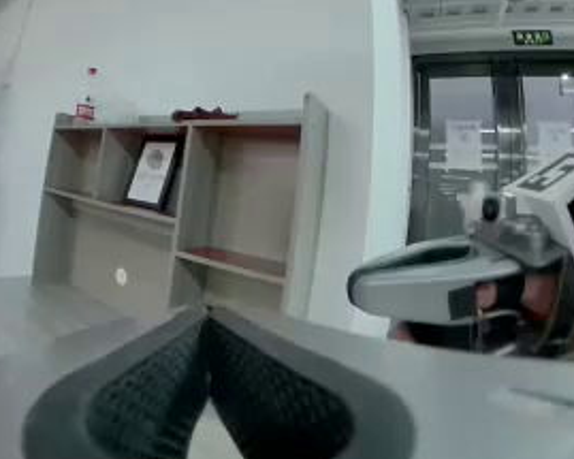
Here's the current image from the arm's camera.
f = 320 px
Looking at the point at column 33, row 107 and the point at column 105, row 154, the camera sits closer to the point at column 105, row 154.
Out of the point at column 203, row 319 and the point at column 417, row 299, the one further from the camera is the point at column 417, row 299.
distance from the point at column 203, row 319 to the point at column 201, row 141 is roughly 24.7 in
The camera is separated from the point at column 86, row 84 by 34.6 in.
